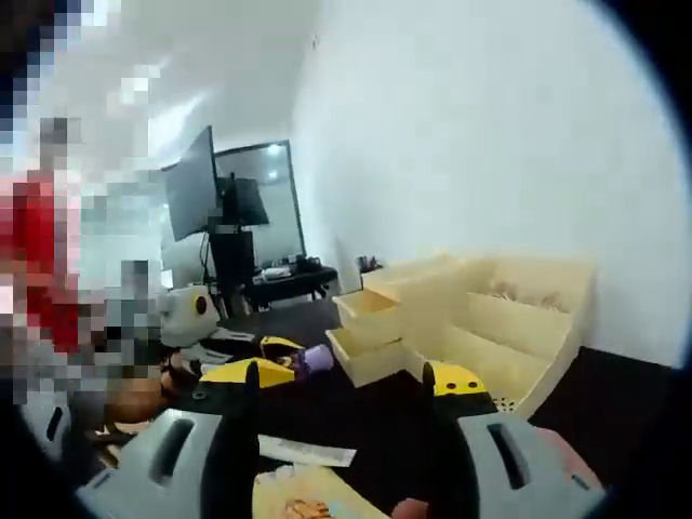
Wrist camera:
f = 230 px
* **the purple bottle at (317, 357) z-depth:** 21 centimetres
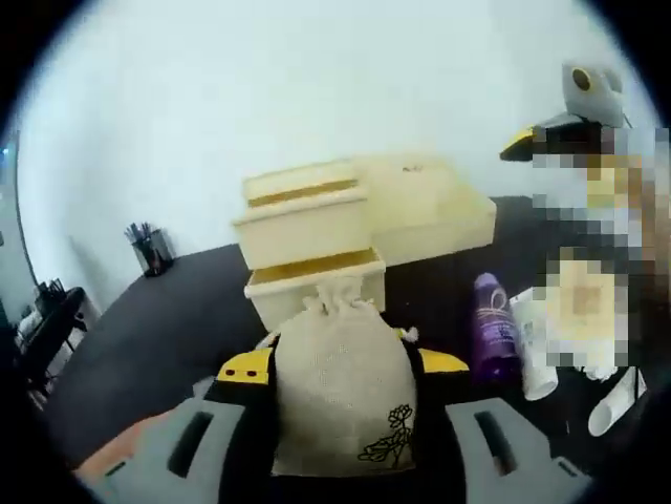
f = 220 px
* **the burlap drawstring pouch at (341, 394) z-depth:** 7 centimetres
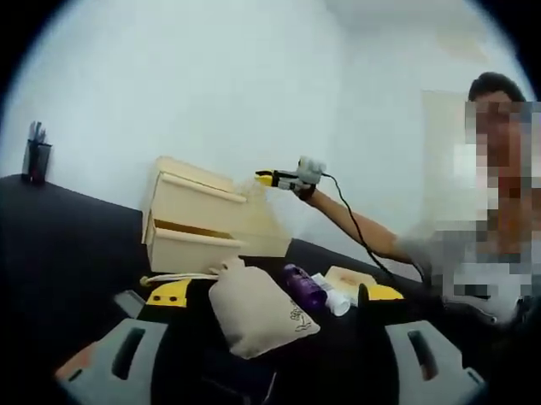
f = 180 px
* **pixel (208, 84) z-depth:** 45 centimetres
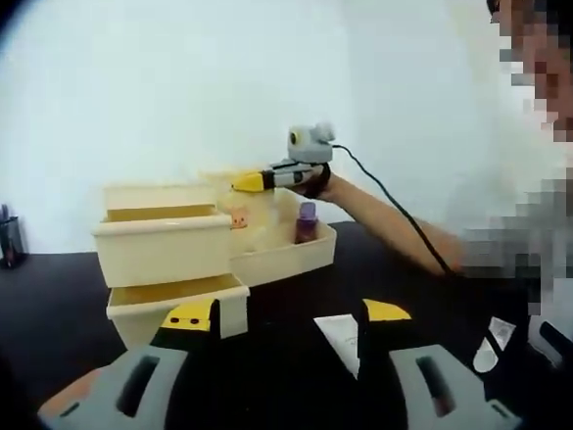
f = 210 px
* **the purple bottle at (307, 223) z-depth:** 36 centimetres
